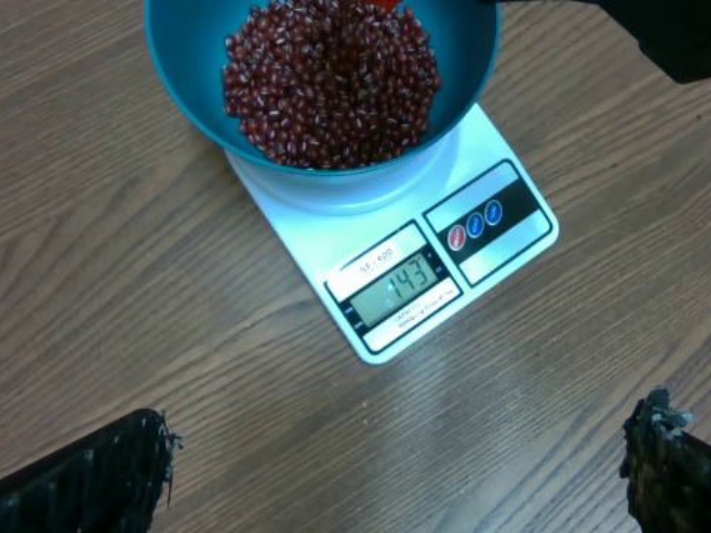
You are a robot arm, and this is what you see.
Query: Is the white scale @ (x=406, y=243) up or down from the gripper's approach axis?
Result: Move down.
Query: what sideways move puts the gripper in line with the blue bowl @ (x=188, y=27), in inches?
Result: 4.3 inches left.
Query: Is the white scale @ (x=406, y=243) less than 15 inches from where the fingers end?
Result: yes
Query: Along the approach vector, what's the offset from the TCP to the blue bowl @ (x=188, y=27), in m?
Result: Around 0.202 meters to go.
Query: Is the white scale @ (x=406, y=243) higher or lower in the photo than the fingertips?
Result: In the photo, the white scale @ (x=406, y=243) appears higher than the fingertips.
